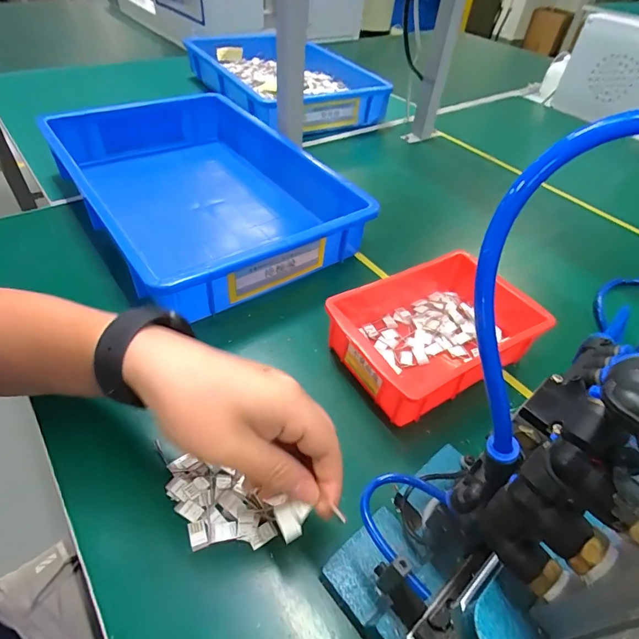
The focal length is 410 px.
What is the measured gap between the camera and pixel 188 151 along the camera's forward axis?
0.694 meters

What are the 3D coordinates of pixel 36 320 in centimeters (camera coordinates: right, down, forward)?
(-19.7, 0.1, 28.6)

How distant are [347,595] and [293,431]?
0.418ft

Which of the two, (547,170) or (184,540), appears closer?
(547,170)

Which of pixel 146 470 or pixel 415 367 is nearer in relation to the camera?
pixel 146 470

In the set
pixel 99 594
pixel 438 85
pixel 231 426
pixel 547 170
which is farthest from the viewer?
pixel 438 85

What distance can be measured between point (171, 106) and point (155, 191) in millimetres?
160

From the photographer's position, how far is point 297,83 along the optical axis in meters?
0.649

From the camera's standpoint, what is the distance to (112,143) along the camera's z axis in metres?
0.628

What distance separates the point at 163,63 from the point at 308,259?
28.73 inches

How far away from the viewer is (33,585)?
434mm

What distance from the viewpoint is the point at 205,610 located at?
27.4 cm

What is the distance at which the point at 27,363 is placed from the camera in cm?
29.5

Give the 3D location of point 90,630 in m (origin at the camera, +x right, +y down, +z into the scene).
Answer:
(-0.233, 0.316, 0.418)

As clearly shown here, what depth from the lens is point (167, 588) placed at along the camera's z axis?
11.03 inches

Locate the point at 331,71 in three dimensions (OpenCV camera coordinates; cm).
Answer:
(2.8, -56.9, 94.5)

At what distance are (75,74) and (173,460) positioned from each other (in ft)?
2.836

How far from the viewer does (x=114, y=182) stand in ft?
2.028

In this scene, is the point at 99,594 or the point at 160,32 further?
the point at 160,32

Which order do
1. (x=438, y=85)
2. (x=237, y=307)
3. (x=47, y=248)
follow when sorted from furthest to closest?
(x=438, y=85), (x=47, y=248), (x=237, y=307)

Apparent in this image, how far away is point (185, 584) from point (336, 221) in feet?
1.194

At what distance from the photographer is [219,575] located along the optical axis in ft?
0.944

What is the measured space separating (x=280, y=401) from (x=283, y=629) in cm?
16.1
